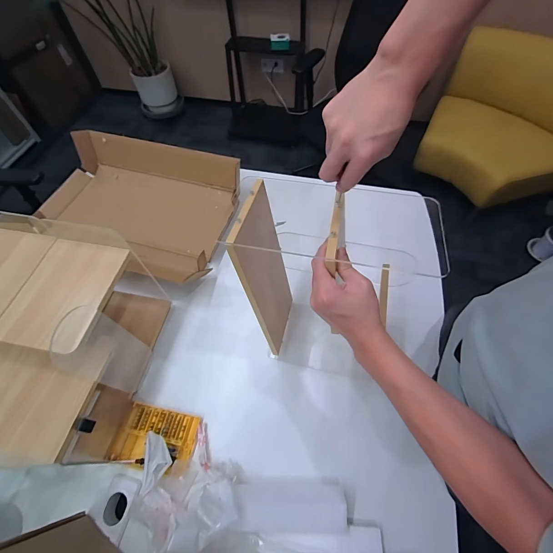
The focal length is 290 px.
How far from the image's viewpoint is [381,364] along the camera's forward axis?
348mm

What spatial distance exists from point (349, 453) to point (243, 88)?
257.8cm

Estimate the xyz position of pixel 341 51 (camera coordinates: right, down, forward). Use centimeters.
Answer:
(33.0, -113.6, 146.3)

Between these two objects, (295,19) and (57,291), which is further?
(295,19)

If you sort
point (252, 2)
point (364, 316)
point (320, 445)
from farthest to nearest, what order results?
point (252, 2), point (320, 445), point (364, 316)

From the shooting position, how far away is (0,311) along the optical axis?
473mm

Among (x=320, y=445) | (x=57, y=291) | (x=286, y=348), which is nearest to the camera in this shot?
(x=57, y=291)

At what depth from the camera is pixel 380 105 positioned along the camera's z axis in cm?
30.3

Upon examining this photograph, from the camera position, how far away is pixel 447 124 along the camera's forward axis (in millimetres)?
1716

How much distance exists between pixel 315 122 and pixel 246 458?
5.609 ft

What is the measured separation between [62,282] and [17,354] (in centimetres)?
16.0

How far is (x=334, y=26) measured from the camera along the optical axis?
178.3 cm

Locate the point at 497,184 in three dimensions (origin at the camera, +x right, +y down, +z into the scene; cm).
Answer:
(125.9, -52.5, 165.3)

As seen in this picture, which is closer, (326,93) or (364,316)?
(364,316)

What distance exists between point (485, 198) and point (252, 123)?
67.53 inches

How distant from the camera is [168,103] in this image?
2.335 m

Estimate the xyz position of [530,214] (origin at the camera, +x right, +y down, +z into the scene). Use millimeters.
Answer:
(1506, -366, 1720)

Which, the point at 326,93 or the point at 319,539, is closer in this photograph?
the point at 319,539

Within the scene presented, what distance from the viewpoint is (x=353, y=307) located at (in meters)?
0.366

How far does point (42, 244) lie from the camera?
1.765 feet

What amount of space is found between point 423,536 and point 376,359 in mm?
443

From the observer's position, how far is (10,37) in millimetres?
1879

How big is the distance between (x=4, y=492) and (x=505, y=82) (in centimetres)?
260.8
